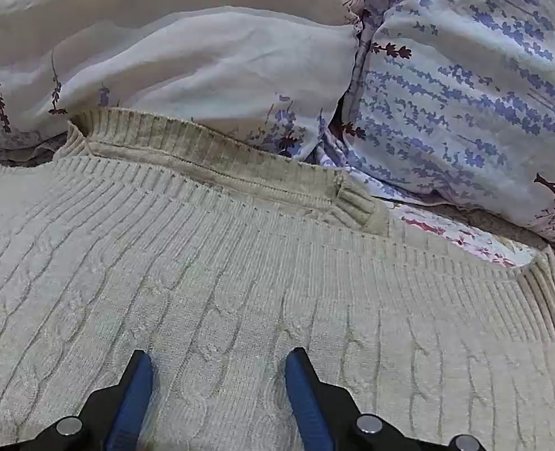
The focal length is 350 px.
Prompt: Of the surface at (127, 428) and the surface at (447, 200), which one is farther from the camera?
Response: surface at (447, 200)

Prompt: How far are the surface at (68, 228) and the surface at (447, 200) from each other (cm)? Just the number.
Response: 25.5

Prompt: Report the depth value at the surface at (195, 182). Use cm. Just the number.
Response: 19.5

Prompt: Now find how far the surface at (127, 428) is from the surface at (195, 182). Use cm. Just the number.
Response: 14.5

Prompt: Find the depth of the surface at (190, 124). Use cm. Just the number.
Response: 19.2

